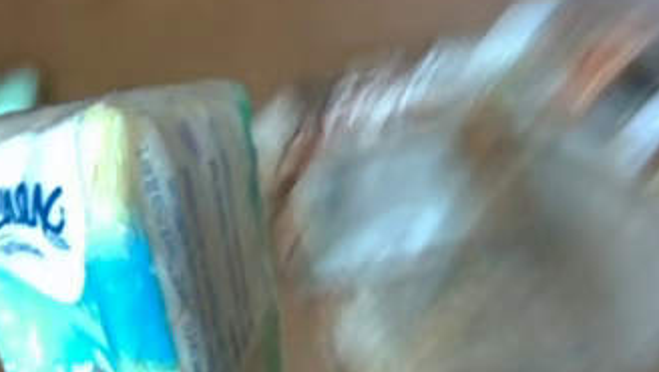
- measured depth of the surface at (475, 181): 22 cm
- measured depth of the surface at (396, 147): 22 cm
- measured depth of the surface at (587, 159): 21 cm
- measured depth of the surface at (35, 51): 31 cm
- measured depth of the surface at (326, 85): 26 cm
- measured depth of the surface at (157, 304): 7 cm
